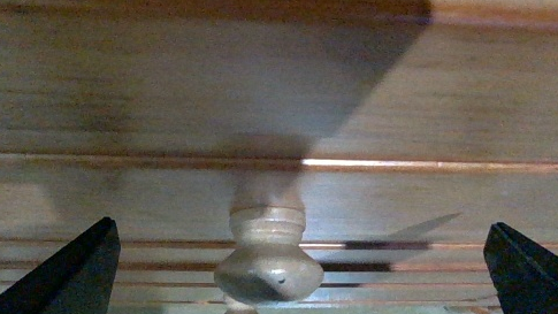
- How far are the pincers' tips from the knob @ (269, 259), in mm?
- 11 mm
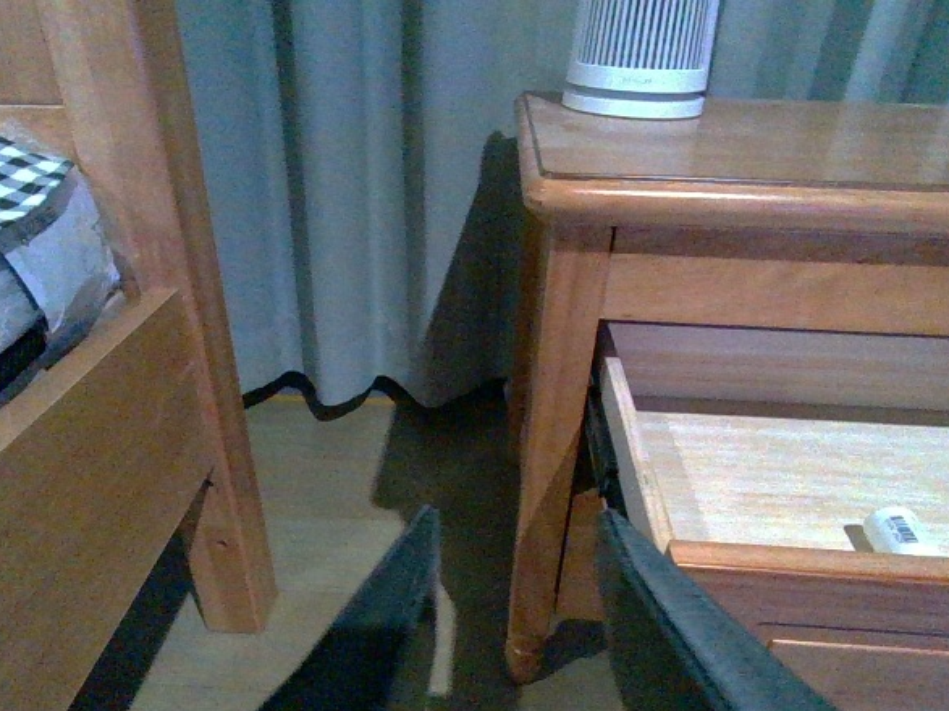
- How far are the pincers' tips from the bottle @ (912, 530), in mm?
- 339 mm
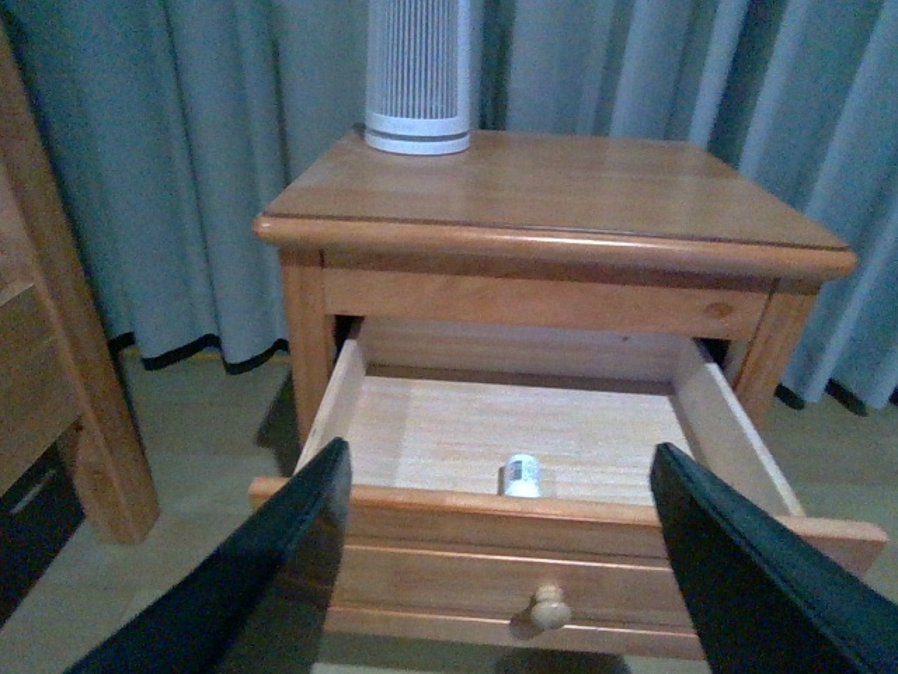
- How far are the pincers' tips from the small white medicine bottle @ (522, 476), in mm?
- 348 mm
